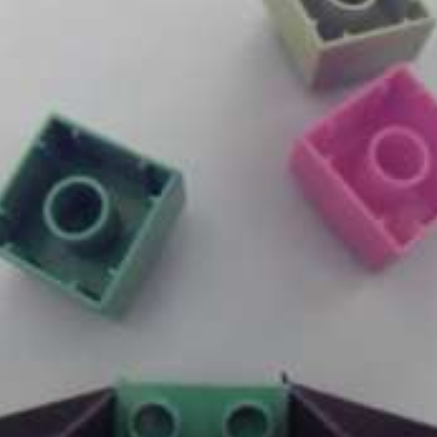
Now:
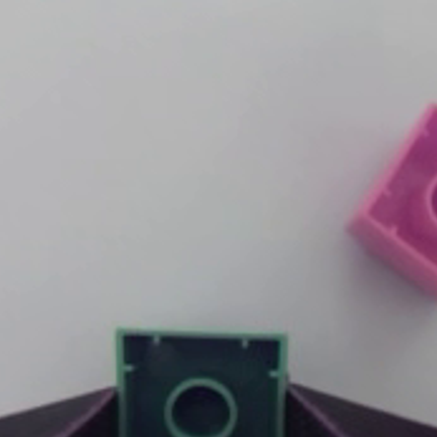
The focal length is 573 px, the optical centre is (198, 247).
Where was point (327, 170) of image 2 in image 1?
[288, 117]
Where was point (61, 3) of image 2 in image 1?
out of view
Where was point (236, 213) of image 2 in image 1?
[191, 132]
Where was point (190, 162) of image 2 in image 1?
[163, 80]
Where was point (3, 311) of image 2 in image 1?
out of view
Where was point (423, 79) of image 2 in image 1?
hidden
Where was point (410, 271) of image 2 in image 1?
[343, 218]
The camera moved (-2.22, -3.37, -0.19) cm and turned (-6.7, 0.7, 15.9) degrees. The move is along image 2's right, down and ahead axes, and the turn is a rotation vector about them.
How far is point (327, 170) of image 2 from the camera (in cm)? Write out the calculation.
Same point in image 1: (288, 117)
Lens distortion: small
With the camera's turn undone = (288, 117) rotated by (6.7, -0.7, -15.9) degrees = (234, 26)
Parallax in y = 26 − 170 = -144 px
Pixels from centre = 26 − 247 = -221 px
Depth = (focal length × move down − pixels from centre × move ahead) ÷ parallax = (573 × (-3.37) − (-221) × (-0.19)) ÷ (-144) = (-1931.01 − 41.99) ÷ (-144) = -1973 ÷ (-144) = 13.7 cm
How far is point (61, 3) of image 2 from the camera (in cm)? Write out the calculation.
Same point in image 1: out of view, so can't triangulate
Estimated depth ≈ 14.5 cm
